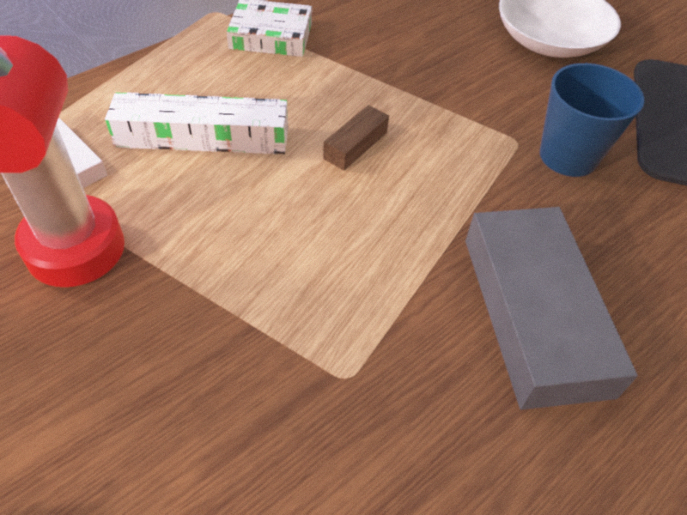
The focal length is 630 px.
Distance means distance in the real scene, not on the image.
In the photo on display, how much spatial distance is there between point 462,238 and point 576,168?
0.158 m

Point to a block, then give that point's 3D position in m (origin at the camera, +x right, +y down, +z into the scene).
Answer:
(355, 137), at (0.013, -0.127, 0.661)

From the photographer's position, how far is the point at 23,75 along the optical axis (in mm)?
430

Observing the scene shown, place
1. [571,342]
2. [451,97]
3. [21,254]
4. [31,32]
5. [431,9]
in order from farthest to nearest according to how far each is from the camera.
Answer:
1. [31,32]
2. [431,9]
3. [451,97]
4. [21,254]
5. [571,342]

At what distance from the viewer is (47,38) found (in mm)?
1938

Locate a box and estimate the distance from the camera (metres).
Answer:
(270, 27), 0.778 metres

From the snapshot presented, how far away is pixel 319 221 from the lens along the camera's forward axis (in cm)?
62.0

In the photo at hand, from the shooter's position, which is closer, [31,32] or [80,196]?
[80,196]

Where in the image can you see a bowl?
[561, 25]

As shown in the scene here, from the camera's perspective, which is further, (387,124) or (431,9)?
(431,9)

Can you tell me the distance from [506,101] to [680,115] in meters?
0.201

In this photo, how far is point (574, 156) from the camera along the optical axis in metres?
0.648

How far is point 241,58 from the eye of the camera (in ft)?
2.555

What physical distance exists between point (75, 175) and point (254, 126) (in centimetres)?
19.5

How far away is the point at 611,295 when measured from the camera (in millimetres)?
580

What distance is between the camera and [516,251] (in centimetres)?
55.3

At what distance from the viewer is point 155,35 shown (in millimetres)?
1971

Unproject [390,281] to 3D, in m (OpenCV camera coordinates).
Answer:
(0.043, 0.023, 0.578)

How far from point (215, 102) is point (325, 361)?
312 mm

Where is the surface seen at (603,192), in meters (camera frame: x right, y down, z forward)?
(0.275, -0.069, 0.662)
